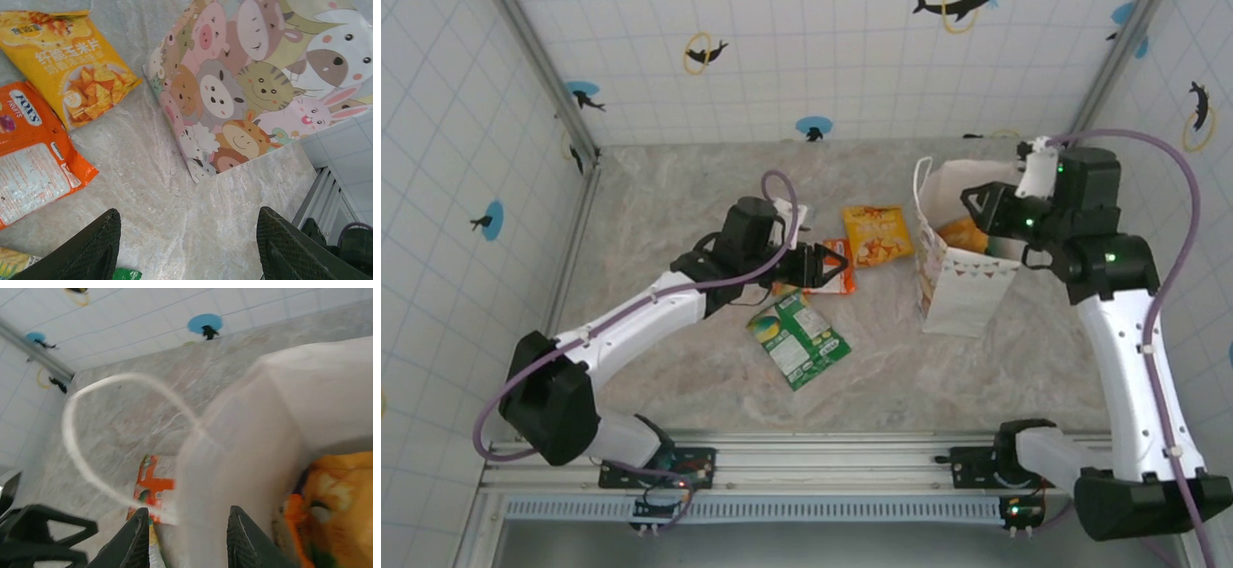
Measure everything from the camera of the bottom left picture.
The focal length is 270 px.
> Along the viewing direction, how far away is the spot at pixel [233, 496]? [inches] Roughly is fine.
10 inches or so.
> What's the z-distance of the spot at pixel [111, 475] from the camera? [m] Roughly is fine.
It's 0.62 meters away.
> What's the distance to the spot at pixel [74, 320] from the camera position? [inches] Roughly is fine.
That's 28 inches.
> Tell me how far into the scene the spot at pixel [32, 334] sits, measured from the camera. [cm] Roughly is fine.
Around 81 centimeters.
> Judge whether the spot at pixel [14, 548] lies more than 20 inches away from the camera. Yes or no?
no
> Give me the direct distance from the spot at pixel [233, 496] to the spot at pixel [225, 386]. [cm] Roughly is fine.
Roughly 34 centimeters.
